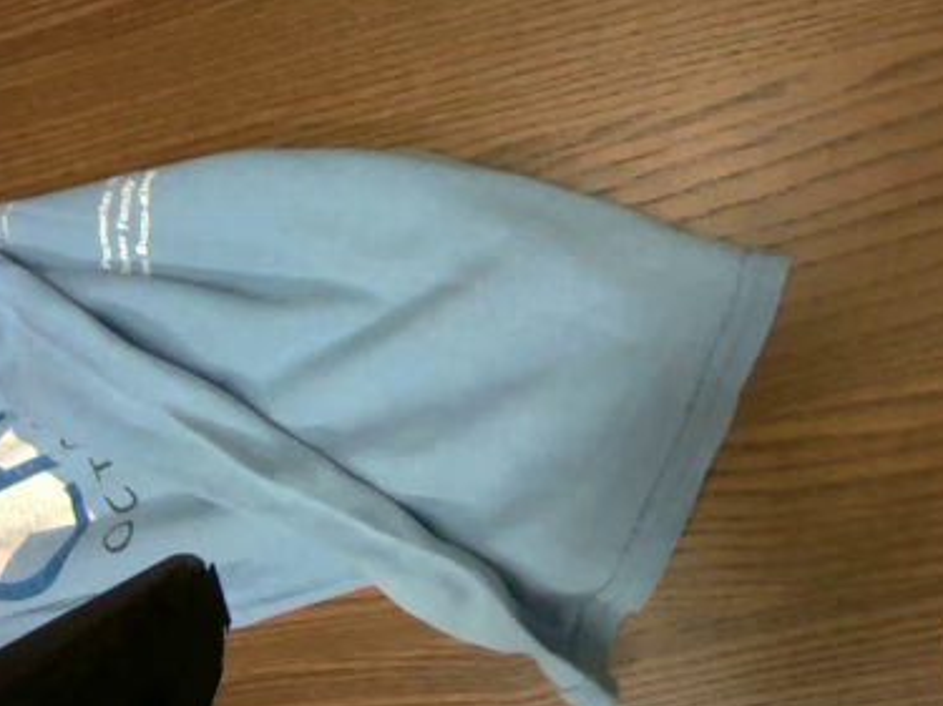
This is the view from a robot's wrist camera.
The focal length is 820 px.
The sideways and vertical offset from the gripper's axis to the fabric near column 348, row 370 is 4 inches to the left and 4 inches down.
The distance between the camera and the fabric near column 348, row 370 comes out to 13 inches.
